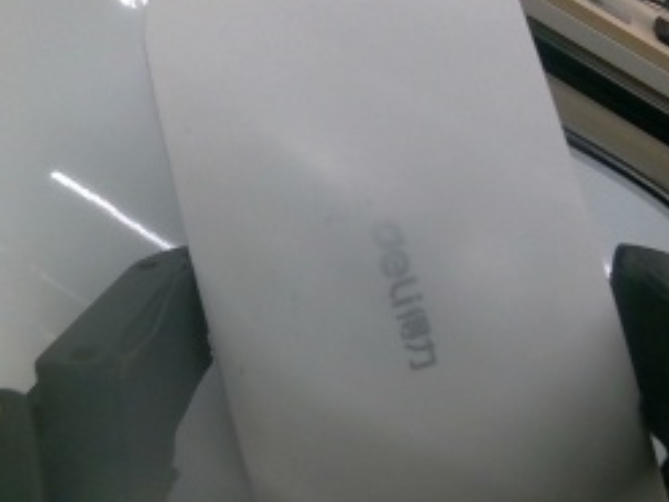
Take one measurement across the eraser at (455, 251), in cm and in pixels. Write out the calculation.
Real size: about 5.5 cm
Endpoints: (209, 312), (588, 219)
Size in pixels = sqrt((588 - 209)^2 + (312 - 219)^2) = 390 px
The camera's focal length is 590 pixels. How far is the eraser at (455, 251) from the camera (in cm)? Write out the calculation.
Distance from the camera = focal length * real size / size in pixels = 590 * 5.5 / 390 = 8.3 cm
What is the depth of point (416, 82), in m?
0.08
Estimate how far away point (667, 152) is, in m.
1.26
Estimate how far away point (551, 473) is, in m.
0.08
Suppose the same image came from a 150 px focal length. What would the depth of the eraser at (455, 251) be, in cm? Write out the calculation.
Distance from the camera = focal length * real size / size in pixels = 150 * 5.5 / 390 = 2.1 cm
